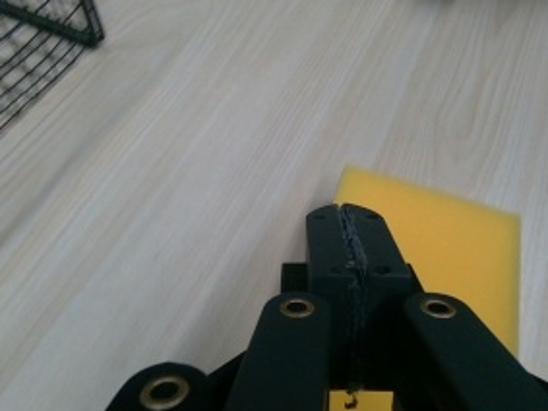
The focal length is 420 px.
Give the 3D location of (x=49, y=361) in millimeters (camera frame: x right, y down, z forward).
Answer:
(-77, 54, 148)

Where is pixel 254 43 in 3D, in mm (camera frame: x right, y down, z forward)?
(-10, -90, 235)

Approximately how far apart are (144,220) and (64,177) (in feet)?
0.13

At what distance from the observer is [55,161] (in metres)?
0.19

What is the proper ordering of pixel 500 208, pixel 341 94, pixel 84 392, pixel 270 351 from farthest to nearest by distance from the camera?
pixel 341 94 > pixel 500 208 > pixel 84 392 > pixel 270 351

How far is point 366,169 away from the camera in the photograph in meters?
0.20

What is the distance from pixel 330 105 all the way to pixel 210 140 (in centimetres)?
6.4

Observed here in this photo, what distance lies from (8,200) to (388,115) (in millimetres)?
177

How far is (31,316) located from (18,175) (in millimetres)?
64

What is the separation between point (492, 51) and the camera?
24.6cm

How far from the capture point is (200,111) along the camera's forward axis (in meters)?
0.21

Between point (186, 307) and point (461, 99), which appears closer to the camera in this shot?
point (186, 307)

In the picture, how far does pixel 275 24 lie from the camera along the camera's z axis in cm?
24.5

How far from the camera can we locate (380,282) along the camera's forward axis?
78mm

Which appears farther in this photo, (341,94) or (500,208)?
(341,94)

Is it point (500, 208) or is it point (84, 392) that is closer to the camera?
point (84, 392)

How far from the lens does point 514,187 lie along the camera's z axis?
7.71 inches

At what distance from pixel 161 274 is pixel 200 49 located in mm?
128

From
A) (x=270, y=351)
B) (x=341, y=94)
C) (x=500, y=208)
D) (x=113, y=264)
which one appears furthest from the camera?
(x=341, y=94)

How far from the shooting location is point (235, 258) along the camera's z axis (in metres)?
0.17

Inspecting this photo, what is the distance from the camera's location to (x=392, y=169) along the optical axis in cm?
19.7

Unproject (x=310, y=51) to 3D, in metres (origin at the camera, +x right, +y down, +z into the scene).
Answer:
(0.021, -0.086, 0.235)
